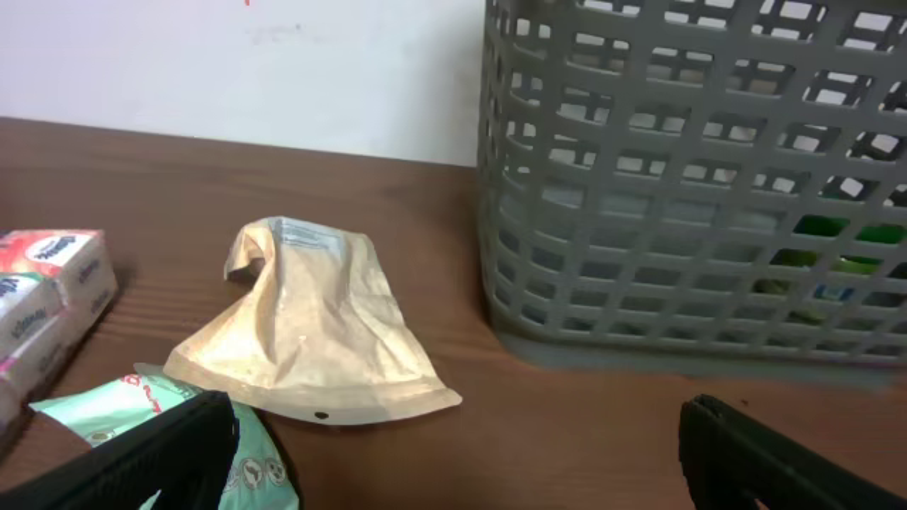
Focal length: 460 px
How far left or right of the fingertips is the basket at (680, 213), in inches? right by 4.8 in
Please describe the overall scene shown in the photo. A brown tabletop with a wood-like surface stands against a white wall, and a perforated plastic basket with some items inside it is on the right. On the left are a crumpled beige packet, a mint-green packet and some pink and white packaged items. Two dark gripper fingers extend into view from the bottom of the photo.
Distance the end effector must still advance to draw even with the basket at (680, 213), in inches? 6.4 in
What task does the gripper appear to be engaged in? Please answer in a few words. Possibly placing packets into a container.
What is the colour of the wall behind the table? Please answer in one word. White
